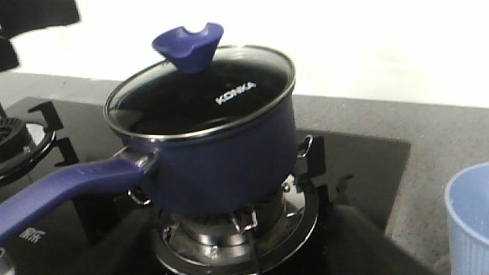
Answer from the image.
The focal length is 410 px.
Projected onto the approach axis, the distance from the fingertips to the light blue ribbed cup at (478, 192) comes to fifteen centimetres.
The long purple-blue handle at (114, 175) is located eighteen centimetres from the end effector's fingertips.
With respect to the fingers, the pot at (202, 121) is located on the left.
